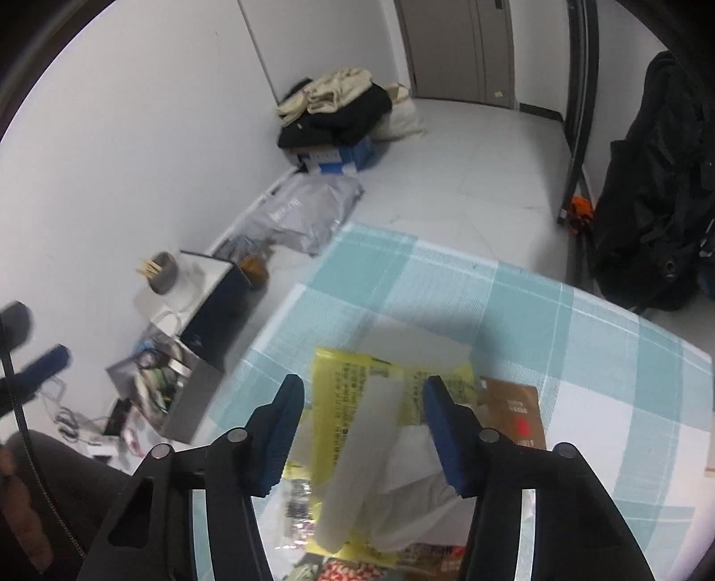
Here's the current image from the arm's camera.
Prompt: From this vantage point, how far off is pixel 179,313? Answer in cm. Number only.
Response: 54.4

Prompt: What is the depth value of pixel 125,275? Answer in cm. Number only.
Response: 54.8

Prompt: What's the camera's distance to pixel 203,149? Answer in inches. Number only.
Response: 25.9

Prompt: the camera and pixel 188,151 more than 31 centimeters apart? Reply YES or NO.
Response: YES

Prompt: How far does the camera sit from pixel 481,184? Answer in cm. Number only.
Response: 74.9

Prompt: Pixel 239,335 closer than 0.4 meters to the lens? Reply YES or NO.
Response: NO

